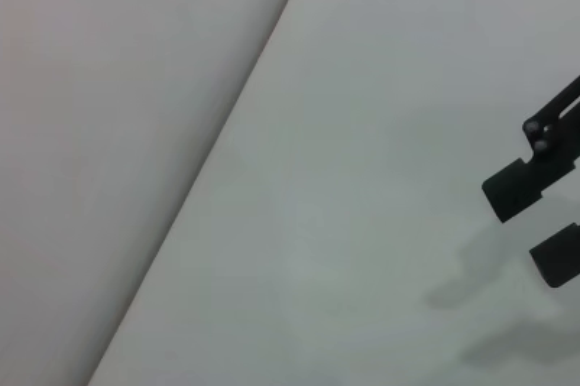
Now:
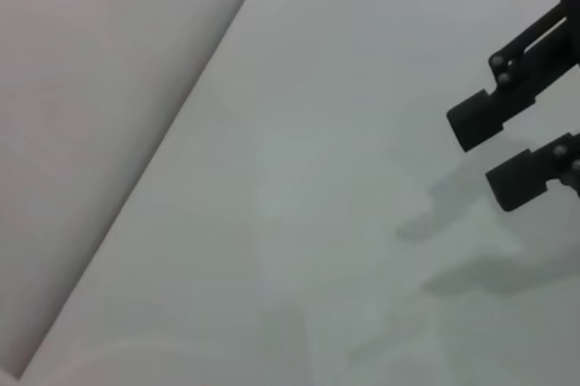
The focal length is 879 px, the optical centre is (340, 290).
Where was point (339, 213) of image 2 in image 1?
[367, 278]
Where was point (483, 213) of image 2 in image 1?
[520, 275]
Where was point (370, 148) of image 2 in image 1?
[397, 209]
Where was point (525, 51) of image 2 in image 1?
[561, 115]
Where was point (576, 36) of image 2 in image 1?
out of view
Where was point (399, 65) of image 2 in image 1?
[423, 122]
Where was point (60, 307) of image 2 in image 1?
[83, 385]
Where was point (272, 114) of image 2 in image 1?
[295, 178]
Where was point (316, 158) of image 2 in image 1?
[341, 221]
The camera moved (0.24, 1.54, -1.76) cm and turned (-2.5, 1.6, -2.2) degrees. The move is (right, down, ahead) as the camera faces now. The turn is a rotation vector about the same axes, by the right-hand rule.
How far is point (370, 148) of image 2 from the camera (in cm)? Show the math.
Same point in image 1: (397, 209)
Lens distortion: small
With the camera's turn undone = (397, 209) rotated by (2.5, -1.6, 2.2) degrees = (376, 172)
Disparity in y = 172 - 148 = 24 px
Pixels from centre = 172 - 290 = -118 px
Depth = (focal length * move down - pixels from centre * move ahead) / disparity = (879 * 1.54 - (-118) * (-1.76)) / 24 = (1353.66 - 207.68) / 24 = 1145.98 / 24 = 47.7 cm
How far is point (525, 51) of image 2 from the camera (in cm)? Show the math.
Same point in image 1: (561, 115)
Lens distortion: small
With the camera's turn undone = (561, 115) rotated by (2.5, -1.6, 2.2) degrees = (544, 84)
Disparity in y = 84 - 51 = 33 px
Pixels from centre = 84 - 290 = -206 px
Depth = (focal length * move down - pixels from centre * move ahead) / disparity = (879 * 1.54 - (-206) * (-1.76)) / 33 = (1353.66 - 362.56) / 33 = 991.1 / 33 = 30.0 cm
